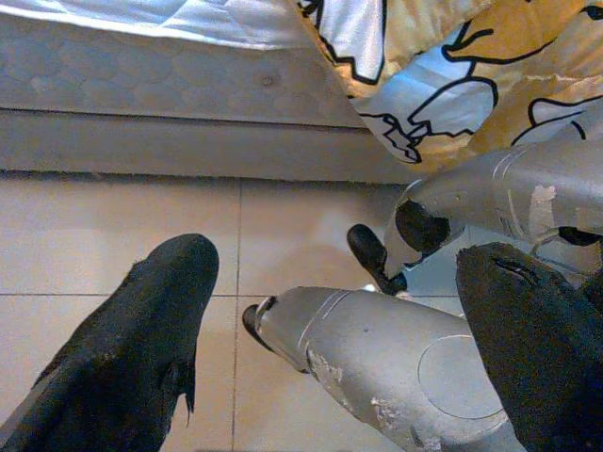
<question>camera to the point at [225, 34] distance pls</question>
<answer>From the lens, the point at [225, 34] is about 43.2 centimeters away.</answer>
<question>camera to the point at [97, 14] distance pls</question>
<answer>From the lens, the point at [97, 14] is about 40.7 centimeters away.</answer>
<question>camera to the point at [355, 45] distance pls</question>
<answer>From the lens, the point at [355, 45] is about 38.1 centimeters away.</answer>
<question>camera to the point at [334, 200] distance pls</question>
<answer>From the lens, the point at [334, 200] is about 88.0 centimeters away.</answer>
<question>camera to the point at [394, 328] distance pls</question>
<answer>From the lens, the point at [394, 328] is about 24.9 centimeters away.</answer>
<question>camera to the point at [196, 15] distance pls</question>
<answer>From the lens, the point at [196, 15] is about 41.2 centimeters away.</answer>
